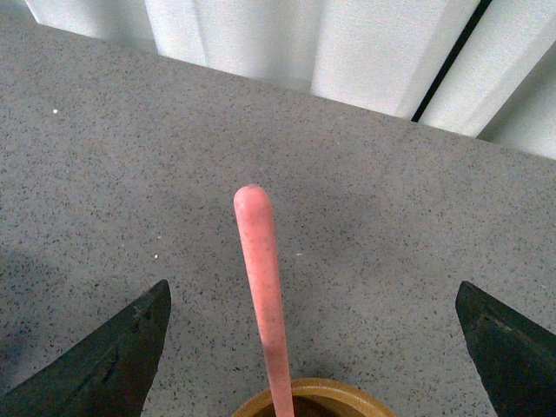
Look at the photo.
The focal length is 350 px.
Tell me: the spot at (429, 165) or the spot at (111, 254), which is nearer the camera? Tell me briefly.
Should be the spot at (111, 254).
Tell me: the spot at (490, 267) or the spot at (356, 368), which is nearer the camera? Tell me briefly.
Should be the spot at (356, 368).
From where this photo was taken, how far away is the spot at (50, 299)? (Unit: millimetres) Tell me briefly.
The depth is 254 millimeters.
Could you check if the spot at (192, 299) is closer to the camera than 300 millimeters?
yes
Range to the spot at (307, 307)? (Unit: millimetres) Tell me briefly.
263 millimeters or so.
